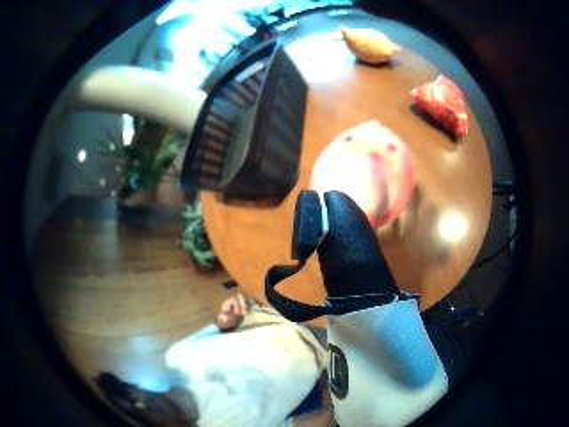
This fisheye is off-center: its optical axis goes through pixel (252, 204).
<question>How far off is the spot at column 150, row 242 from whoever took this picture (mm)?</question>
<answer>1276 millimeters or so.</answer>
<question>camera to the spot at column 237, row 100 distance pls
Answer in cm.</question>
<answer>The spot at column 237, row 100 sits about 43.4 centimeters away.</answer>
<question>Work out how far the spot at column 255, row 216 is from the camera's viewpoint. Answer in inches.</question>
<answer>Approximately 12.9 inches.</answer>
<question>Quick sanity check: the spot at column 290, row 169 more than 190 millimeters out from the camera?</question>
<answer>yes</answer>
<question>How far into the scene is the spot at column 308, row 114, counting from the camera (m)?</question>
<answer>It's 0.252 meters away.</answer>
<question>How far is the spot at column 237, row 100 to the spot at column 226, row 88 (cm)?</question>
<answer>It's about 6.2 centimeters.</answer>
